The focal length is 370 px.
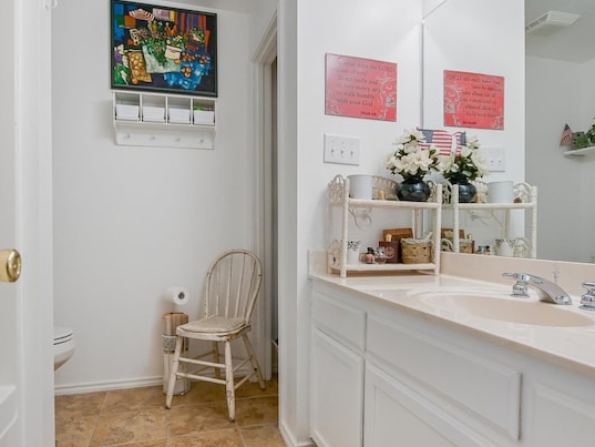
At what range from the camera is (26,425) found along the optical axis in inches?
49.8

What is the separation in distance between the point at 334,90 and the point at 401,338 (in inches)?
44.6

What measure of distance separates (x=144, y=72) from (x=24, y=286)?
5.20ft

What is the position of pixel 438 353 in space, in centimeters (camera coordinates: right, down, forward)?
(32, 30, 86)

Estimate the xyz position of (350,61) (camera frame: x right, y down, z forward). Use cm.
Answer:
(24, -72, 172)

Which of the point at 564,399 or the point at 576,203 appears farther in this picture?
the point at 576,203

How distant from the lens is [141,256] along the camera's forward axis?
239 centimetres

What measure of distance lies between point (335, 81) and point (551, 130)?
2.79 ft

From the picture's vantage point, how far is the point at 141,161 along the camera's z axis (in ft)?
7.86

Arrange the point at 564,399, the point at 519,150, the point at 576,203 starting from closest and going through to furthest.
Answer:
the point at 564,399
the point at 576,203
the point at 519,150

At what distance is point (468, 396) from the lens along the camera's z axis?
772 mm

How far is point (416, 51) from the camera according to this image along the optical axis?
72.9 inches

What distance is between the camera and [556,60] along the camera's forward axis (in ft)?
4.17

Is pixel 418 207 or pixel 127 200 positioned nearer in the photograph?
pixel 418 207

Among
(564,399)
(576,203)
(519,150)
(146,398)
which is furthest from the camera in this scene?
(146,398)

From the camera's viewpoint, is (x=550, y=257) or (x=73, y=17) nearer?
(x=550, y=257)

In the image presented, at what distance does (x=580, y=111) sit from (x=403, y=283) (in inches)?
30.1

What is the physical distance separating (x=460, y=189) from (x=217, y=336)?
141 cm

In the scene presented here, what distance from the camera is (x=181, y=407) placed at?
2.05 meters

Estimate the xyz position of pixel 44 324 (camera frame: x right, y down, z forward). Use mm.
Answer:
(-944, 377, 1349)

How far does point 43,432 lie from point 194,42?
2.27 metres

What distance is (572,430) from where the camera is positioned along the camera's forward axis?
22.5 inches

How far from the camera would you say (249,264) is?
255cm
